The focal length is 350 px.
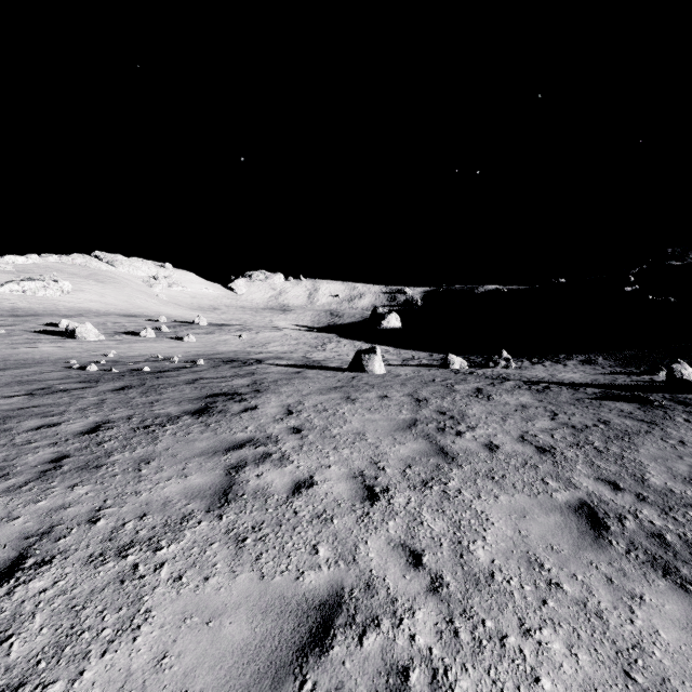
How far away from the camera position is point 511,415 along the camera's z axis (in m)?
9.41

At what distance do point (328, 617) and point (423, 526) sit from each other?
1.83 meters

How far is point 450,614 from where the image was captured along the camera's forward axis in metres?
3.24

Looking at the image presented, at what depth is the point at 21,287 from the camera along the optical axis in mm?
51750

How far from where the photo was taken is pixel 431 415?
30.1 ft

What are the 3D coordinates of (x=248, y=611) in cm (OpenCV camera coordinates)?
(-88, 239, 312)

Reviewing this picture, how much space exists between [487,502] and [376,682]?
124 inches

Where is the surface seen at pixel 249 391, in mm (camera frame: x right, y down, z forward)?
(-3066, 1456, 10961)

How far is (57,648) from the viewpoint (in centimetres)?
269

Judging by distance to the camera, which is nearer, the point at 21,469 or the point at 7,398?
the point at 21,469

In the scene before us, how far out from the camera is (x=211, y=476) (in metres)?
5.43

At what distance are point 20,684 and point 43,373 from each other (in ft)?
45.2

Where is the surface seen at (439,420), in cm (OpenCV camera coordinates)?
(239, 189, 884)

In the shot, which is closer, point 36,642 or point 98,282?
point 36,642

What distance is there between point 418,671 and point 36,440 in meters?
7.38

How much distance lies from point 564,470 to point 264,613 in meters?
5.59

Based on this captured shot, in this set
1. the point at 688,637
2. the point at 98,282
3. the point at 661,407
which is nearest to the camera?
the point at 688,637

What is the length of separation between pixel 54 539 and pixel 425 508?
450 centimetres

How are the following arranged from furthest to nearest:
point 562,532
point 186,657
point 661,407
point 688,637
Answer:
point 661,407
point 562,532
point 688,637
point 186,657

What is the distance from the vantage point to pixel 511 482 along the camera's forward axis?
18.8 feet

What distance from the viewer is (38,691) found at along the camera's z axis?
2.39m

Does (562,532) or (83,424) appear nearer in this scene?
(562,532)

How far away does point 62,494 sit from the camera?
4.71 meters
